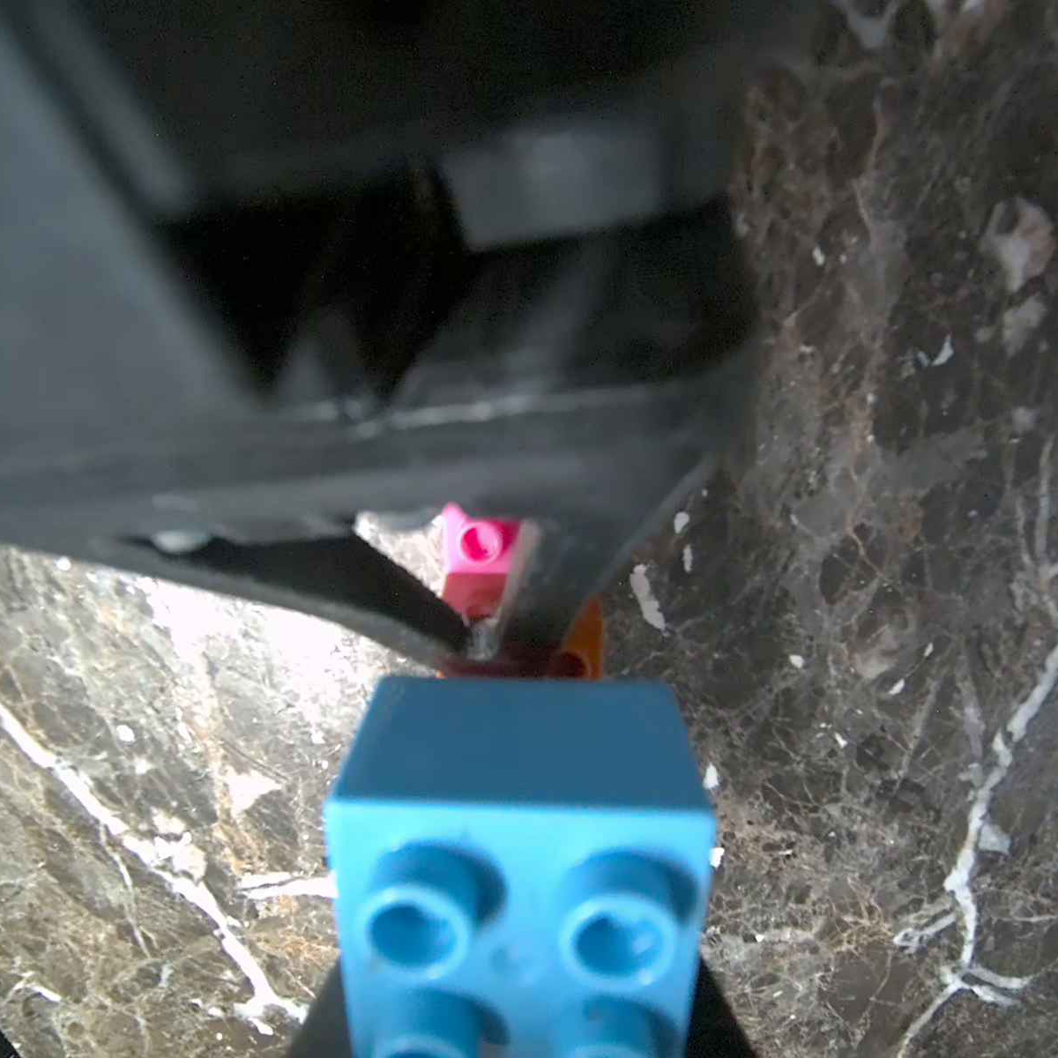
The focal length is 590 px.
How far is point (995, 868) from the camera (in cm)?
18.6
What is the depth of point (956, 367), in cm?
13.0
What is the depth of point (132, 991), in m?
0.21
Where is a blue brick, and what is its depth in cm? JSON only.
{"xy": [519, 825], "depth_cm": 4.7}
